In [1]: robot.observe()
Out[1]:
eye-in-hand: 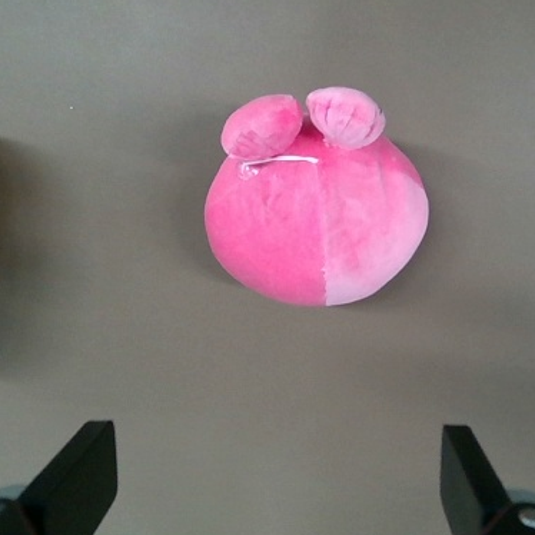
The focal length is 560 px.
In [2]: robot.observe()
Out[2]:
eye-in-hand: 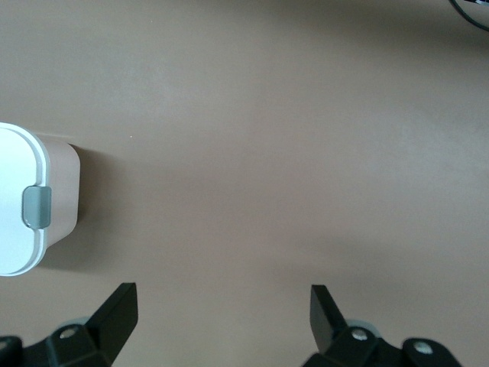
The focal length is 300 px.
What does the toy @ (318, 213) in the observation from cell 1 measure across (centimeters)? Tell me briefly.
roughly 17.9 centimeters
